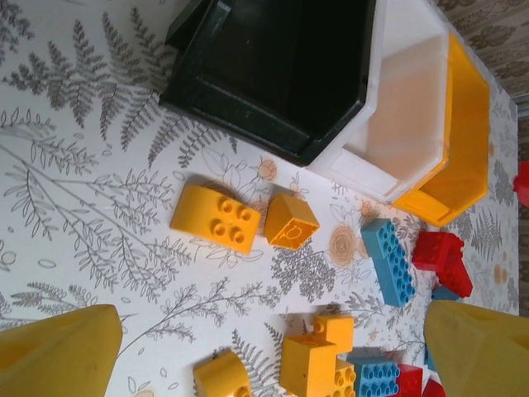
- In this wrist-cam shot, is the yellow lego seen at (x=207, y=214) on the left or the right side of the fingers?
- The answer is left.
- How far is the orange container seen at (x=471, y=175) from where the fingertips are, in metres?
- Approximately 0.38 metres.
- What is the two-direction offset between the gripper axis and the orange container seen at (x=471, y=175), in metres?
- Move the gripper 0.24 metres to the right and 0.07 metres down.
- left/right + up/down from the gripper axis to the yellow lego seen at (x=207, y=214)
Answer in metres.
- To line the gripper up with the yellow lego seen at (x=207, y=214) in its own frame, it should move 0.04 metres to the left and 0.03 metres down.
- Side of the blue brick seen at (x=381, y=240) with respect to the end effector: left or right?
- Right, as far as I can tell.
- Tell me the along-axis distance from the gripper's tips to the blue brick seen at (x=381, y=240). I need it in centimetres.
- 21 centimetres from the fingertips.
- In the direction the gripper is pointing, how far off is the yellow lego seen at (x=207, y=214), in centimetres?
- Roughly 11 centimetres.
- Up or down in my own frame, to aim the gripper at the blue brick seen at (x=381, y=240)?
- In the gripper frame, the vertical direction toward the blue brick seen at (x=381, y=240) is down.
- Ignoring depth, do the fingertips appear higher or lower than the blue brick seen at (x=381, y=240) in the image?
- In the image, the fingertips appear lower than the blue brick seen at (x=381, y=240).
